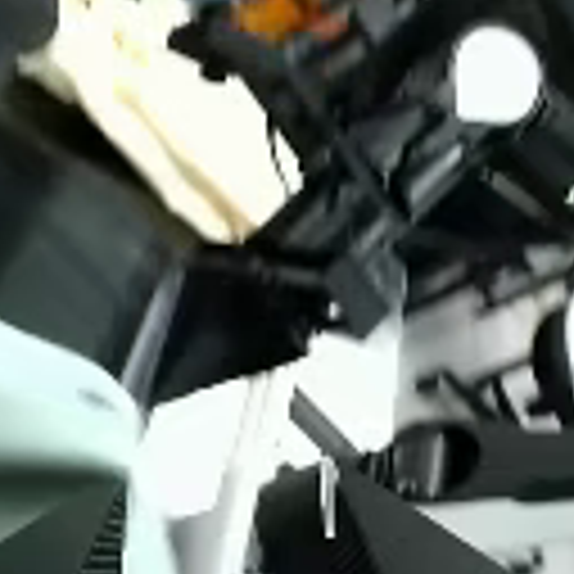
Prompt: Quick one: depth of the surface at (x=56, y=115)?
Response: 831 millimetres.

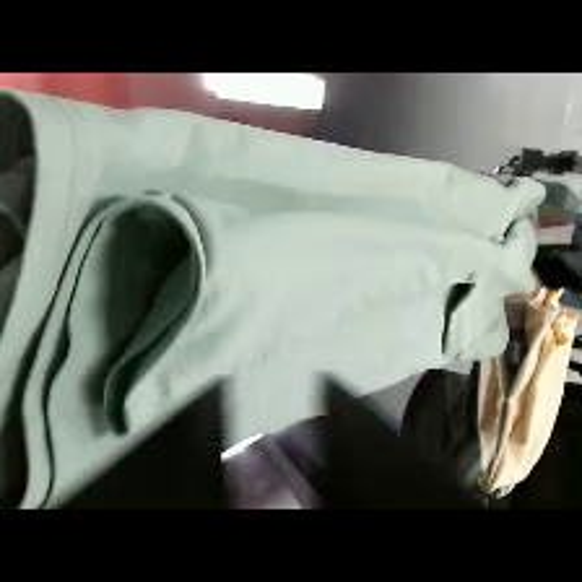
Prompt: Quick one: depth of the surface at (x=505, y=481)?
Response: 1101 millimetres.

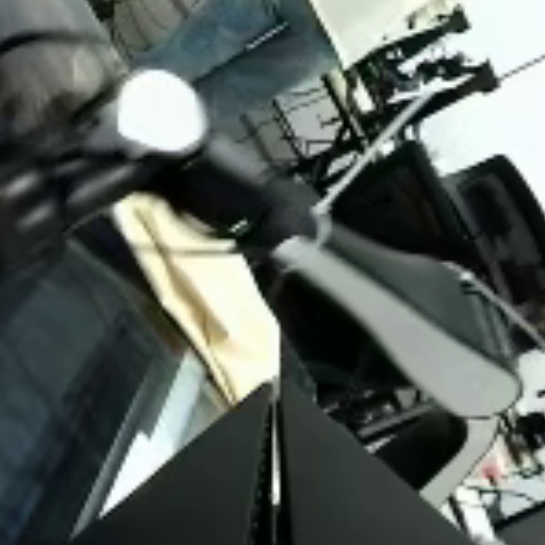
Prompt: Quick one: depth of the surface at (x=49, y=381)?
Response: 742 millimetres.

